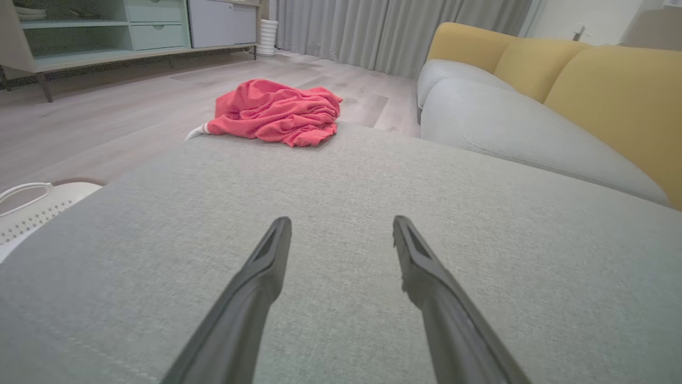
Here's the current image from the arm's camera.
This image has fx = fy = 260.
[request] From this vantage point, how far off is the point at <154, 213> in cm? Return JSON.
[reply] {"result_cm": 23.0}
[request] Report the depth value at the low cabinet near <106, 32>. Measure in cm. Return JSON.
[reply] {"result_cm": 145.3}
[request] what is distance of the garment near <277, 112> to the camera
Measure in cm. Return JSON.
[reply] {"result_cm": 36.1}
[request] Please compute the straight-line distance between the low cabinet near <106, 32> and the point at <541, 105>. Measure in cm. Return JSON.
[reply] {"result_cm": 239.4}
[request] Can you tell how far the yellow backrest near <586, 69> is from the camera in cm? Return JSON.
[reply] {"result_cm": 112.7}
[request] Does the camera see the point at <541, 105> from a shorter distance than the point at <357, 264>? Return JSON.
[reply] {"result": false}
